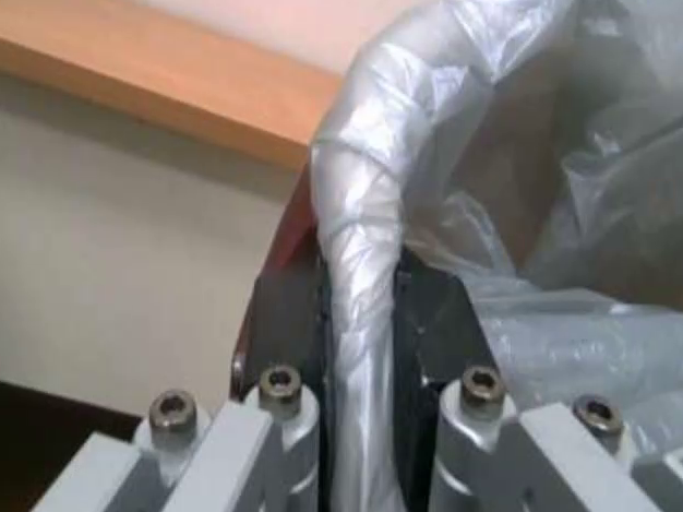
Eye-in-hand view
Operator: What's nearer the camera in this picture, point (38, 186) or point (407, 55)? Reply in plain English.
Robot: The closer one is point (407, 55).
Operator: Give the depth of the curved rim-like tube near (361, 195) relative to the camera. (Unit: cm) Reply in plain English.
Robot: I'd say 10.8 cm.
Operator: Give the depth of point (220, 207) relative to the camera. (Unit: cm) Reply in plain English.
Robot: It's about 29.9 cm away.
